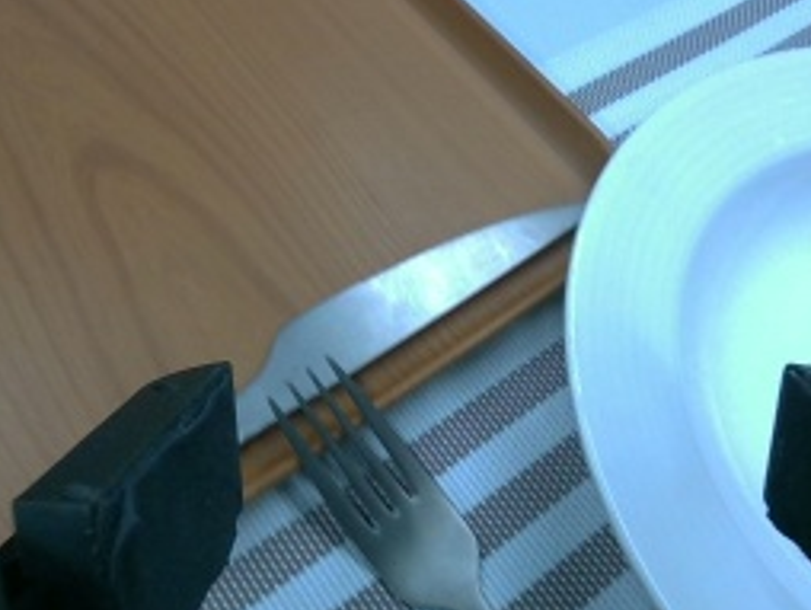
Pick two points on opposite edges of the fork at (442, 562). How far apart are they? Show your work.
Physical size ~ 2.2 cm
Endpoints: (397, 596), (474, 539)
Size in the image = sqrt((474 - 397)**2 + (596 - 539)**2) = 96 px
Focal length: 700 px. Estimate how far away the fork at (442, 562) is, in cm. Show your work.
Depth = focal length * physical size / size in the image = 700 * 2.2 / 96 = 16.0 cm
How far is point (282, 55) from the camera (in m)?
0.22
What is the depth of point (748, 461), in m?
0.17
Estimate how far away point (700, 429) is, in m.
0.16
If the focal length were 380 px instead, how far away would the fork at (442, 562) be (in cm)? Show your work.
Depth = focal length * physical size / size in the image = 380 * 2.2 / 96 = 8.7 cm
